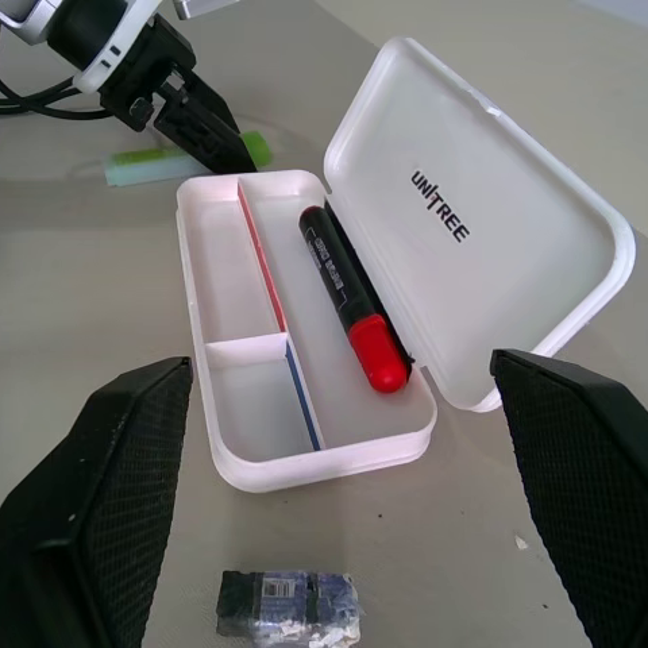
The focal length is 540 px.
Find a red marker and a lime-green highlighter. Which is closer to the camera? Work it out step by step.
Red marker: at (370, 338), depth: about 23.1 cm
Lime-green highlighter: at (151, 165), depth: about 34.0 cm
Depths: 23.1 < 34.0
Closer: red marker
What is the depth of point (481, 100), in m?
0.21
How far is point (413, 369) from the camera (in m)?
0.22
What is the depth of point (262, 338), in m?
0.23
